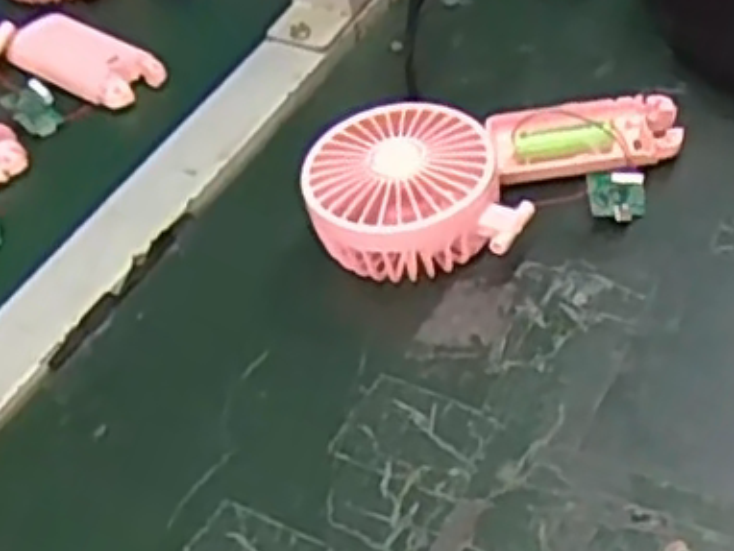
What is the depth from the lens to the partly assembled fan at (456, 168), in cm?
52.8
